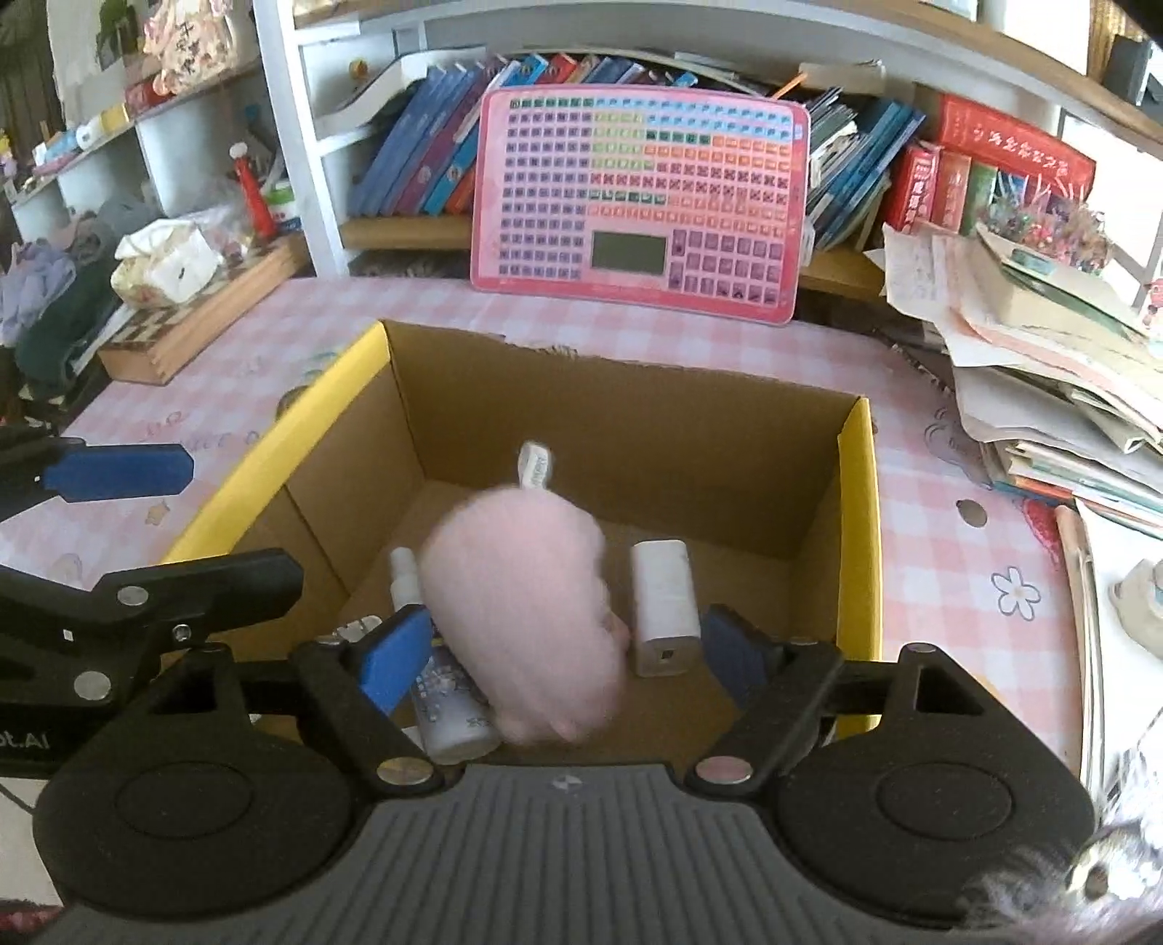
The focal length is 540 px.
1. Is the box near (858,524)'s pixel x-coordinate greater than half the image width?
Yes
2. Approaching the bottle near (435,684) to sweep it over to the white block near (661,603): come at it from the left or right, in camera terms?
Left
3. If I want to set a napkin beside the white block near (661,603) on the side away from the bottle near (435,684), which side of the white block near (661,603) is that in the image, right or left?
Right
